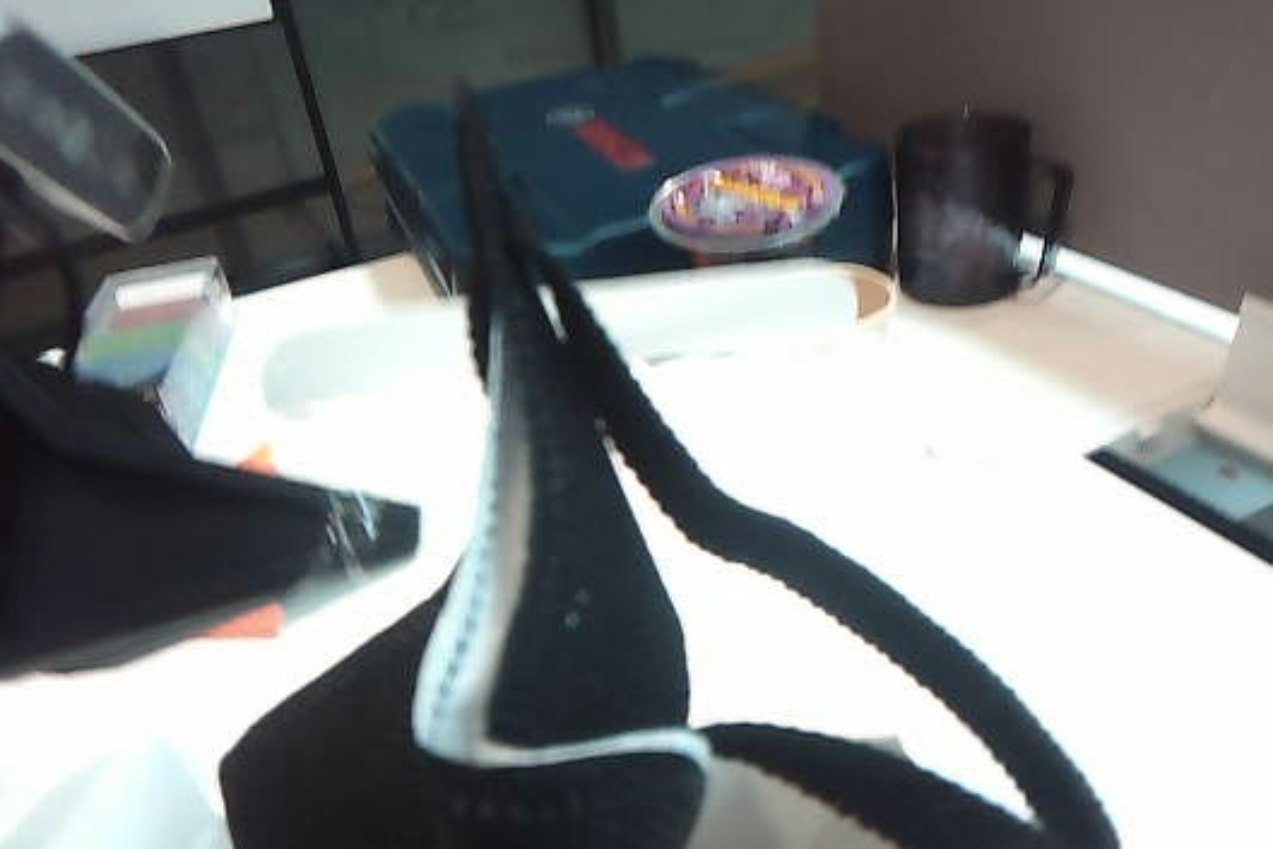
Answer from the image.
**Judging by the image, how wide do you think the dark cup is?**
about 9.6 centimetres

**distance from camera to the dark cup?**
about 63.7 centimetres

